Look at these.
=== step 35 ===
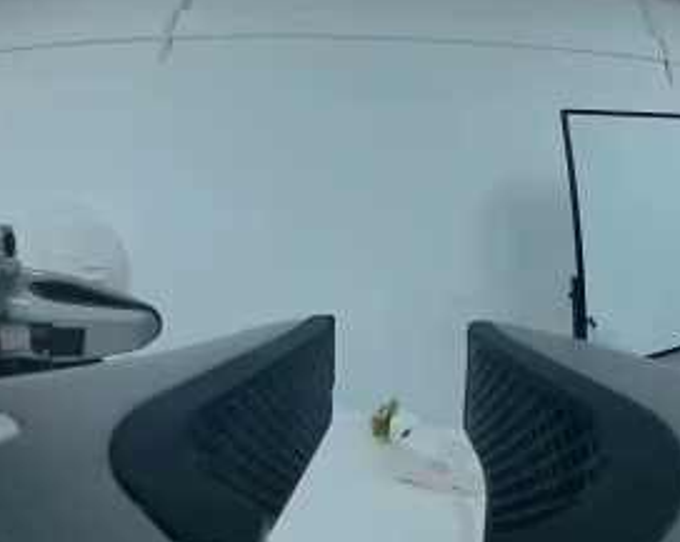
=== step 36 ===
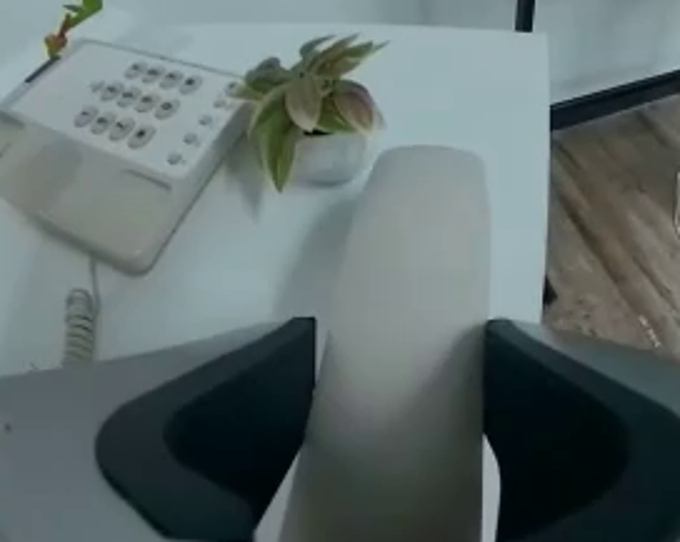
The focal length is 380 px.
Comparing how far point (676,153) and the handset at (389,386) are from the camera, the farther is point (676,153).
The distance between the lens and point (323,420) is 0.1 meters.
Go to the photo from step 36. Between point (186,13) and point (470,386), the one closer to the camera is point (470,386).
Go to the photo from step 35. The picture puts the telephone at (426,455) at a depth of 0.8 meters.
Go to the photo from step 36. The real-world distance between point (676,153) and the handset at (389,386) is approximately 1.4 meters.
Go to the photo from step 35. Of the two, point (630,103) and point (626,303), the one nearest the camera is point (626,303).
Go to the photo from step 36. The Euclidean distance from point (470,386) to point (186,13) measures 0.9 meters.
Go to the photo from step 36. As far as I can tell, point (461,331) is 0.1 meters from the camera.
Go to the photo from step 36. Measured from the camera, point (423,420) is 0.1 meters away.
